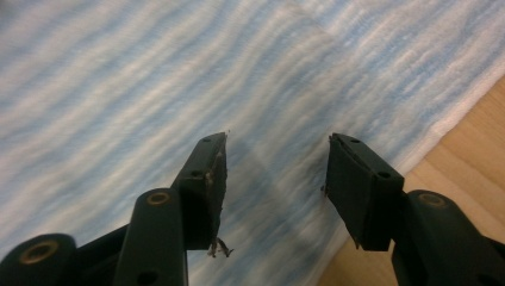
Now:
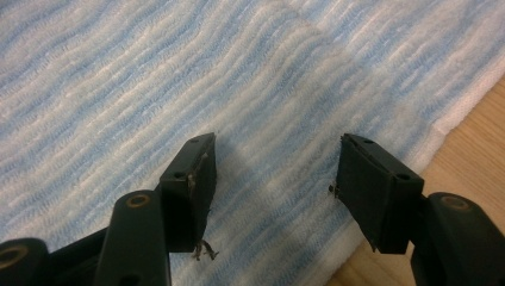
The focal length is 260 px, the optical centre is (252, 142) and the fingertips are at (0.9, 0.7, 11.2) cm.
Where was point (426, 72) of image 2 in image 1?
[427, 78]
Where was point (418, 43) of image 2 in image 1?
[422, 51]
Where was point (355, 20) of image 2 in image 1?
[365, 27]
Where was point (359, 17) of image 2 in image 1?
[368, 24]
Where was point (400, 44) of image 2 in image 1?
[406, 51]
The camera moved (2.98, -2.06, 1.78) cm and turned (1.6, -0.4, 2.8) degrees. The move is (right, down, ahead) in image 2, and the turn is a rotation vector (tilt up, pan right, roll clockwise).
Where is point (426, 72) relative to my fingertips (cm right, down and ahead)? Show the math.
Match in image 1: (427, 78)
Lens distortion: small
With the camera's turn undone = (427, 78) rotated by (-1.6, 0.4, -2.8) degrees = (425, 77)
Parallax in y = 77 - 72 = 5 px, too small to triangulate
Depth ≈ 12.3 cm
Right of the camera = (x - centre x) * depth / focal length = (426 - 252) * 12.3 / 260 = 8.2 cm
Down from the camera = (y - centre y) * depth / focal length = (72 - 142) * 12.3 / 260 = -3.3 cm
From the fingertips = (right, down, depth) - fingertips = (8.2, -3.3, 12.3) - (0.9, 0.7, 11.2) = (7.3, -4.0, 1.1) cm
If I closed now, would that point be between the fingertips? no
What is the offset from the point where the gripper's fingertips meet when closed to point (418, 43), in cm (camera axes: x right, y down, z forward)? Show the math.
Match in image 1: (422, 51)
Lens distortion: small
With the camera's turn undone = (422, 51) rotated by (-1.6, 0.4, -2.8) degrees = (418, 51)
Parallax in y = 51 - 43 = 8 px, too small to triangulate
Depth ≈ 12.7 cm
Right of the camera = (x - centre x) * depth / focal length = (418 - 252) * 12.7 / 260 = 8.1 cm
Down from the camera = (y - centre y) * depth / focal length = (43 - 142) * 12.7 / 260 = -4.8 cm
From the fingertips = (right, down, depth) - fingertips = (8.1, -4.8, 12.7) - (0.9, 0.7, 11.2) = (7.2, -5.5, 1.5) cm
If I closed now, would that point be between the fingertips? no
